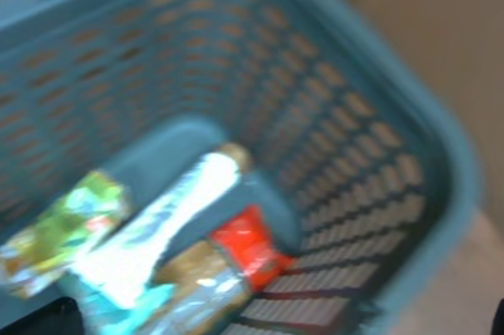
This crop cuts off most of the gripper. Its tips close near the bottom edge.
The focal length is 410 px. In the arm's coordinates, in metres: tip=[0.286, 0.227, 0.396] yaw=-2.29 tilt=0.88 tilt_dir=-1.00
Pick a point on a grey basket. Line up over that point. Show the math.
Grey basket: at (176, 50)
Going straight down, the gripper lands at: (165, 331)
Offset right in the picture ~ -0.025 m, after correcting for the viewing angle (in raw pixels, the point is right of the landing spot)
Offset up in the picture ~ 0.253 m
Picture right, in the arm's axes = (cos(yaw), sin(yaw)) = (cos(-2.29), sin(-2.29)) = (-0.659, -0.752)
Picture up, in the arm's axes = (-sin(yaw), cos(yaw)) = (0.752, -0.659)
Move = offset right * picture right + offset up * picture up = -0.025 * (-0.659, -0.752) + 0.253 * (0.752, -0.659) = (0.207, -0.148) m
Target = tip + move = (0.286, 0.227) + (0.207, -0.148) = (0.493, 0.079) m
Length of the move = sqrt(0.207**2 + (-0.148)**2) = 0.254 m
Lined up before the move (within 0.02 m)? 0.254 >= 0.02, so no
